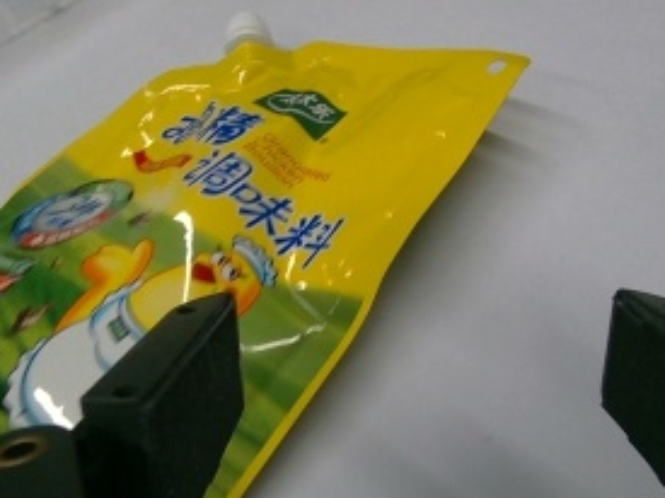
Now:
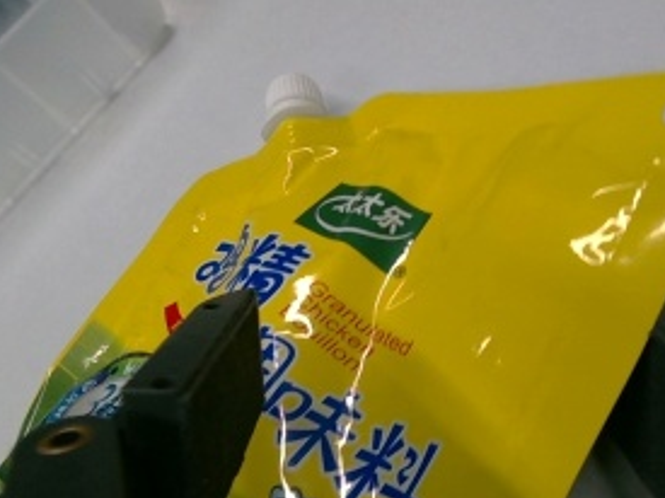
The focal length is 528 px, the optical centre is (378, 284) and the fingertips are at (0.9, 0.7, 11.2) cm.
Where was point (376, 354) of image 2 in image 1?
[305, 181]
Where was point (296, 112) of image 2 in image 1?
[252, 38]
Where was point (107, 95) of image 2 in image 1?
[52, 8]
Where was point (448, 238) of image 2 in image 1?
[357, 125]
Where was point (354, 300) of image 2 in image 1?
[293, 150]
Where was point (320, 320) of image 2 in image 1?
[270, 155]
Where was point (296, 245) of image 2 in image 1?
[254, 114]
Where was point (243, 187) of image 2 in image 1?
[205, 81]
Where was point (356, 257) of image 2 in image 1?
[296, 126]
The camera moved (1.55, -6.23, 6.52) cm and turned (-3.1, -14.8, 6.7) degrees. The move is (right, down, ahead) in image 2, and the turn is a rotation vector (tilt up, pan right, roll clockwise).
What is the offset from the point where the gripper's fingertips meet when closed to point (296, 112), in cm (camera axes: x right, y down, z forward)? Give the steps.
Same point in image 1: (252, 38)
Lens distortion: small
With the camera's turn undone = (252, 38) rotated by (3.1, 14.8, -6.7) degrees = (360, 20)
Disparity in y = 20 - 112 = -92 px
Pixels from centre = 20 - 284 = -264 px
Depth = (focal length * move down - pixels from centre * move ahead) / disparity = (528 * (-6.23) - (-264) * 6.52) / (-92) = (-3289.44 - (-1721.28)) / (-92) = -1568.16 / (-92) = 17.0 cm
Right of the camera = (x - centre x) * depth / focal length = (296 - 378) * 17.0 / 528 = -2.6 cm
Down from the camera = (y - centre y) * depth / focal length = (112 - 284) * 17.0 / 528 = -5.5 cm
Offset = (right, down, depth) - fingertips = (-2.6, -5.5, 17.0) - (0.9, 0.7, 11.2) = (-3.5, -6.2, 5.8) cm
Is that point where the fingertips would close? no
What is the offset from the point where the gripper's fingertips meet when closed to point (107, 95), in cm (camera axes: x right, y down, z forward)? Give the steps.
Same point in image 1: (52, 8)
Lens distortion: small
With the camera's turn undone = (52, 8) rotated by (3.1, 14.8, -6.7) degrees = (184, 36)
Disparity in x = 184 - 107 = 77 px
Pixels from centre = 184 - 378 = -194 px
Depth = (focal length * move right - pixels from centre * move ahead) / disparity = (528 * 1.55 - (-194) * 6.52) / 77 = (818.4 - (-1264.88)) / 77 = 2083.28 / 77 = 27.1 cm
Right of the camera ~ -14.1 cm
Down from the camera ~ -9.8 cm
Offset = (right, down, depth) - fingertips = (-14.1, -9.8, 27.1) - (0.9, 0.7, 11.2) = (-15.0, -10.5, 15.9) cm
Is that point where the fingertips would close? no
